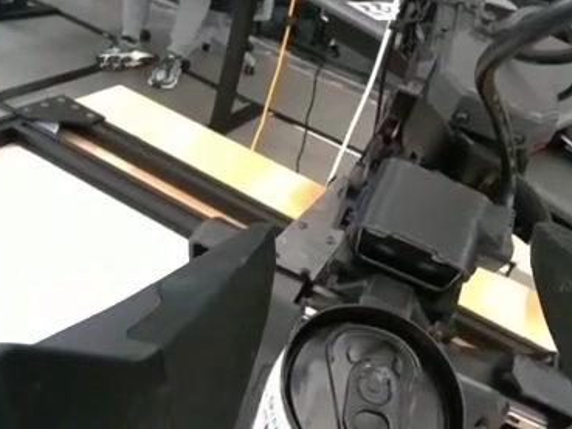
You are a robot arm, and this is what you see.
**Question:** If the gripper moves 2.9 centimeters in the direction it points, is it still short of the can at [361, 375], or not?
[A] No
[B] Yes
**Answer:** [A]

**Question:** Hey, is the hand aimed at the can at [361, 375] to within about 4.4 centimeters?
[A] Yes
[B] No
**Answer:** [B]

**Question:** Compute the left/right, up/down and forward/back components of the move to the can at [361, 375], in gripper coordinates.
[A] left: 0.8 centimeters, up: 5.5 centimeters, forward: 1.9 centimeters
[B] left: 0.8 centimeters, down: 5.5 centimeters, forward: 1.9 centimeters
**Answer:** [B]

